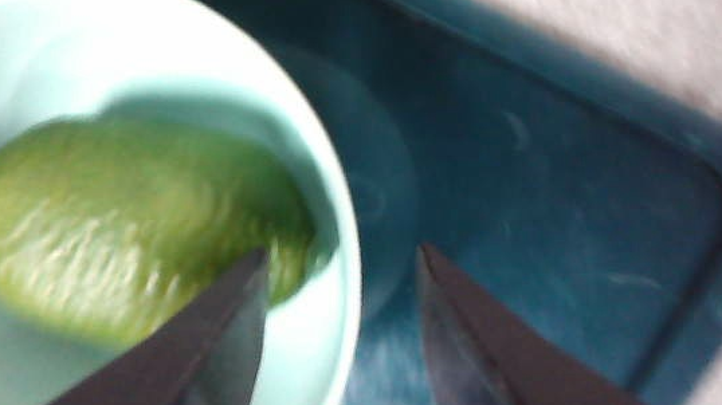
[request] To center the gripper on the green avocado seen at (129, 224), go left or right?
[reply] Left.
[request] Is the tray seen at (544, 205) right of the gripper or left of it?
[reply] Right.
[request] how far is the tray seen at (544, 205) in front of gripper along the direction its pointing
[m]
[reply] Approx. 0.039 meters.
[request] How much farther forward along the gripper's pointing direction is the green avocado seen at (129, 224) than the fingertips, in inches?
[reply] Approx. 0.3 inches.
